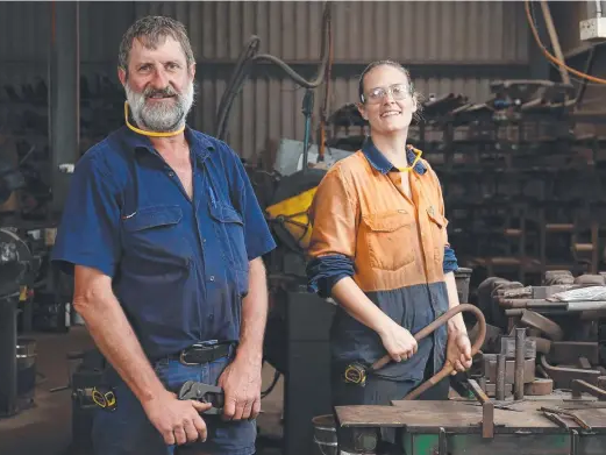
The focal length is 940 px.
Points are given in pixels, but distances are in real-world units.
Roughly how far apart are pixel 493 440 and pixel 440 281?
56 cm

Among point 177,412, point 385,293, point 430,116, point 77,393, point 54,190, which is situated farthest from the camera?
point 430,116

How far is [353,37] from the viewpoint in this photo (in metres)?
9.61

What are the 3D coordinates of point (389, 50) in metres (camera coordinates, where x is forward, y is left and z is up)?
(9.68, -0.89, 1.82)

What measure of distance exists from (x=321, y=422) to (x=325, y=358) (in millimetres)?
567

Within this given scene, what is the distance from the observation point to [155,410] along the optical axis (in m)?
1.75

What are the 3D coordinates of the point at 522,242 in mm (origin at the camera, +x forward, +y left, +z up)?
(7130, -1671, -115)

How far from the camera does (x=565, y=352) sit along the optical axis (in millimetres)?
2708

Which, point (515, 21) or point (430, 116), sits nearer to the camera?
point (430, 116)

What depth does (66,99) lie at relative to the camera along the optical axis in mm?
6050

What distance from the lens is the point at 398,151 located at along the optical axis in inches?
97.9

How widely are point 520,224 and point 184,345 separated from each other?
5.70 meters

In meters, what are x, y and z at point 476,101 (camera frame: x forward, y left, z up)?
(9.45, -1.75, 1.27)

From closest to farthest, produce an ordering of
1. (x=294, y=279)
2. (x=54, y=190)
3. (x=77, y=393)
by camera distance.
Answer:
(x=77, y=393)
(x=294, y=279)
(x=54, y=190)

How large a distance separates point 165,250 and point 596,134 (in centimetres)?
568

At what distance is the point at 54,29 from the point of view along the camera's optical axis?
6347 mm

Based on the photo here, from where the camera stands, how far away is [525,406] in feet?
7.22

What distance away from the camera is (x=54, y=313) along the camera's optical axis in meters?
7.47

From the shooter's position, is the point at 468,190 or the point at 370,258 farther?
the point at 468,190

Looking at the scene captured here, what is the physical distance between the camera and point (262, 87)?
31.5 feet

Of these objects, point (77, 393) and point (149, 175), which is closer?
point (149, 175)

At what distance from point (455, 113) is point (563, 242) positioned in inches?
51.1

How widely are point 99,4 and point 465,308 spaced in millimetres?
8154
